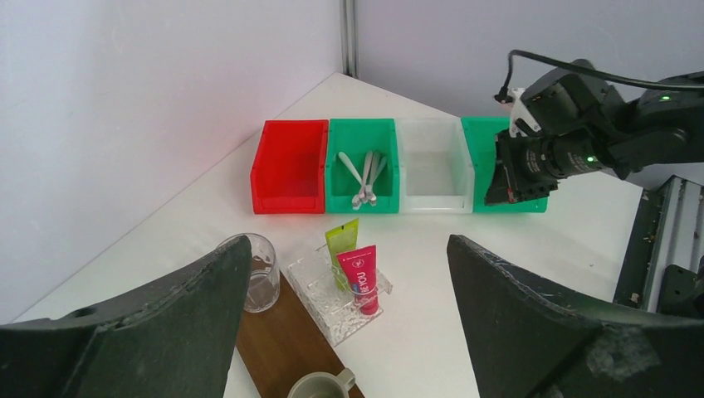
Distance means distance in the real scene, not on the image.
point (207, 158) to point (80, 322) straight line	67 cm
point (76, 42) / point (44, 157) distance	15 cm
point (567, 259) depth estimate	56 cm
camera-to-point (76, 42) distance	43 cm
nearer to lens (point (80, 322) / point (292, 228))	point (80, 322)
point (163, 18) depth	50 cm
